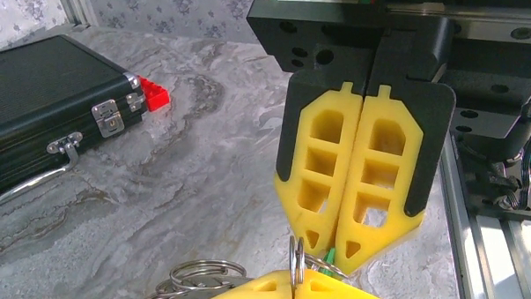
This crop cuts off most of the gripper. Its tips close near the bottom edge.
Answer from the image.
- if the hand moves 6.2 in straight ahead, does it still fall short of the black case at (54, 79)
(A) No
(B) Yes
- B
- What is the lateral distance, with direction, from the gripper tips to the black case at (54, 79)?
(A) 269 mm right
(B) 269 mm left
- B
